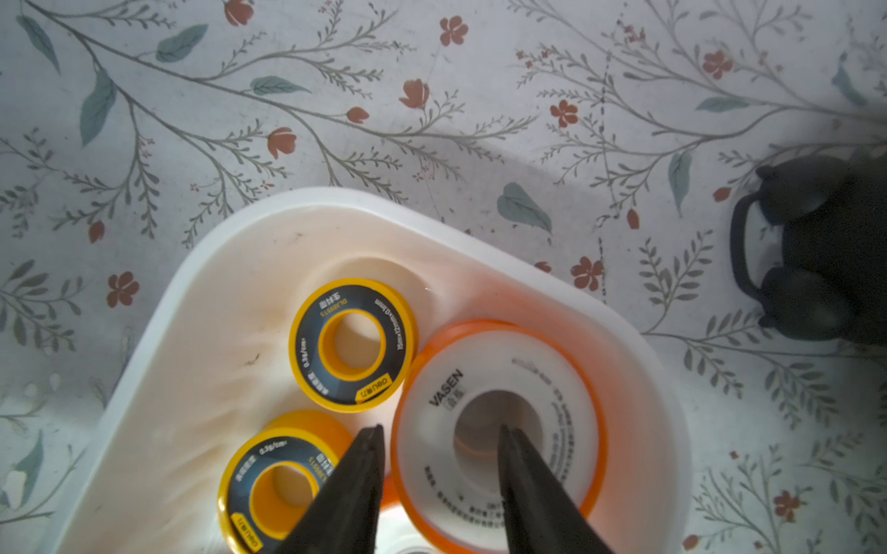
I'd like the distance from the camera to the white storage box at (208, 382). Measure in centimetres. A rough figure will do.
11 centimetres
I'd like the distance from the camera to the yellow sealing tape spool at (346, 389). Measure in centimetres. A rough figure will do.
14 centimetres
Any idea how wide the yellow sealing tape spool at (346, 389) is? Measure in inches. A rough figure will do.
2 inches
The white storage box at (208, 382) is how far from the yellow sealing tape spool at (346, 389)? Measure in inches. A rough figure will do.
2 inches
